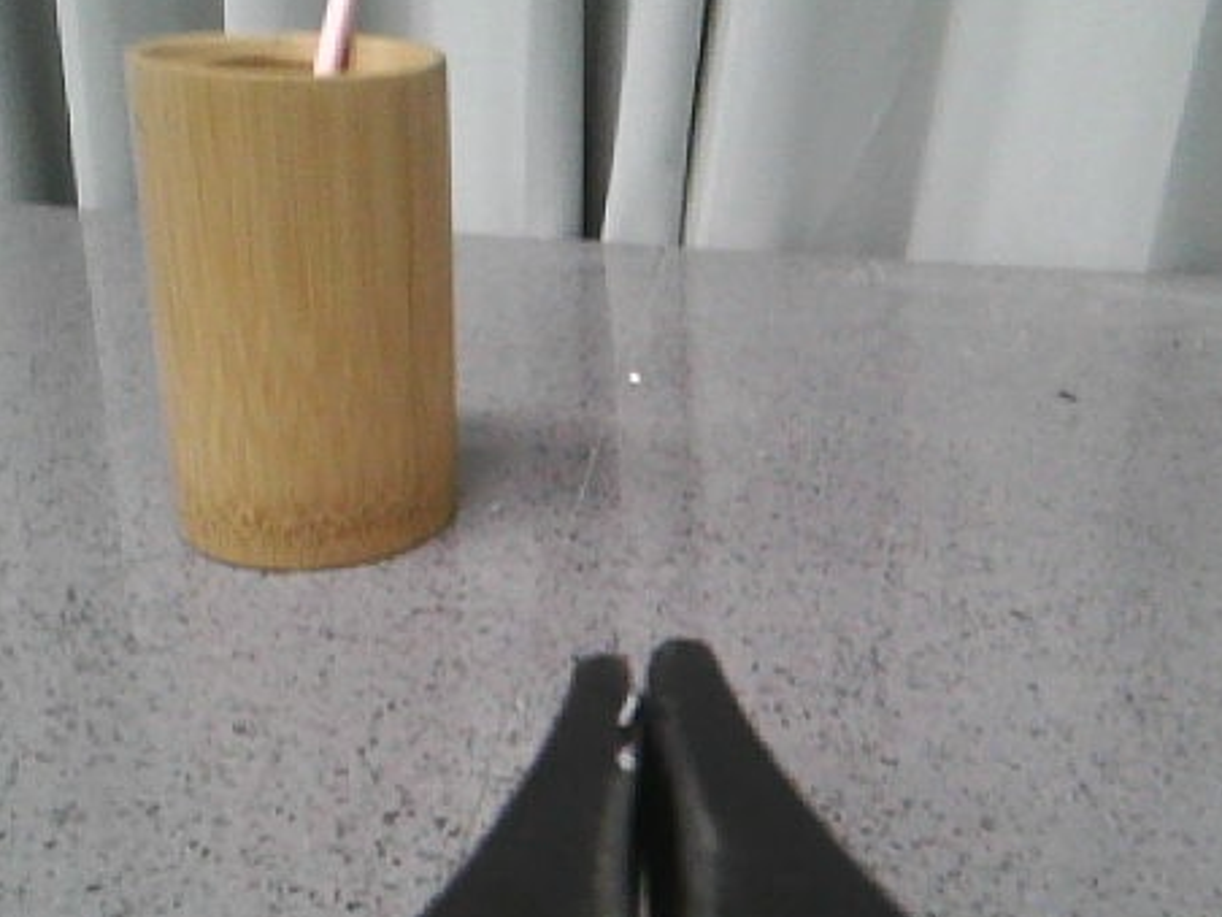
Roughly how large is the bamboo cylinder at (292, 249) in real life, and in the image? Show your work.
Physical size ≈ 14.9 cm
Edge pixels: (286, 36), (301, 566)
Size in the image = sqrt((301 - 286)^2 + (566 - 36)^2) = 530 px
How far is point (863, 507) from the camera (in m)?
0.402
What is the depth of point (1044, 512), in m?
0.403
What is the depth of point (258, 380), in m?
0.329
